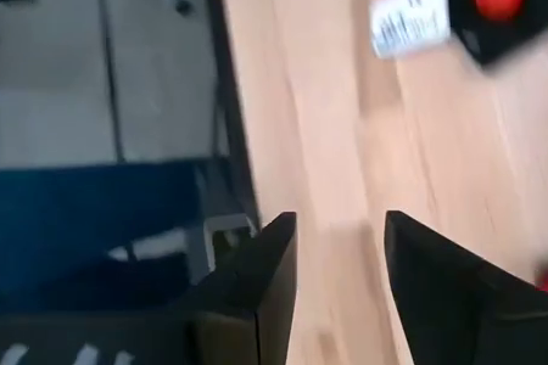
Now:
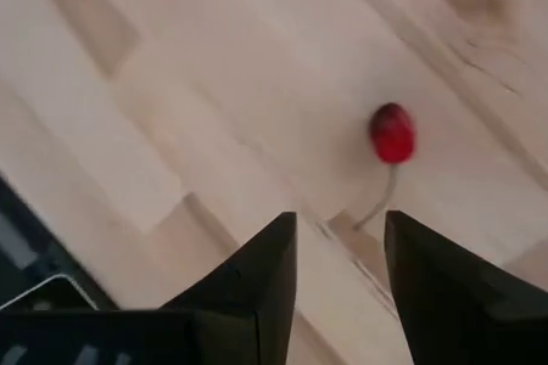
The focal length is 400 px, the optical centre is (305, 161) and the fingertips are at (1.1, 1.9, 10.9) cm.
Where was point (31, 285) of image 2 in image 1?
[226, 212]
